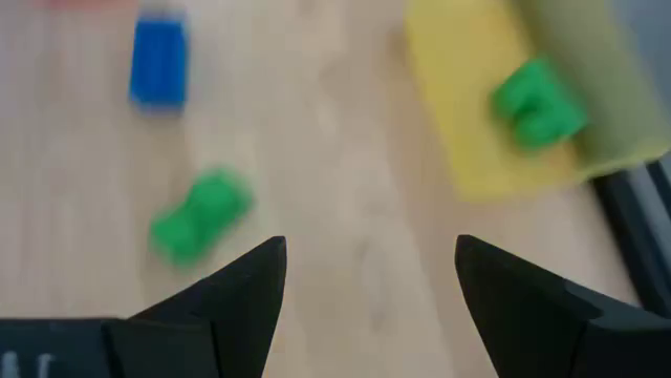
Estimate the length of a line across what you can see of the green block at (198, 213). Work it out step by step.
Physical size ≈ 3.6 cm
Endpoints: (184, 199), (222, 237)
Size in the image = √((222 - 184)² + (237 - 199)²) = 54 px
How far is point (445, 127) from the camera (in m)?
0.266
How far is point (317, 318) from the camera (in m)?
0.228
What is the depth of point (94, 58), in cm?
24.5
